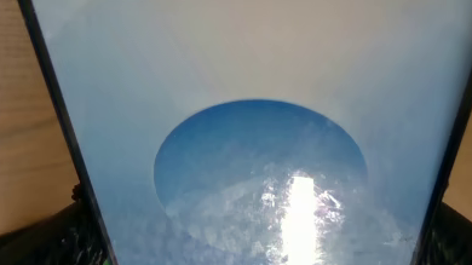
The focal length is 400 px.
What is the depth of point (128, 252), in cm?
9.0
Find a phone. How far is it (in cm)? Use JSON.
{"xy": [264, 57], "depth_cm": 6.6}
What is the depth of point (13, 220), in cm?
30.8
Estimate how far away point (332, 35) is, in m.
0.064
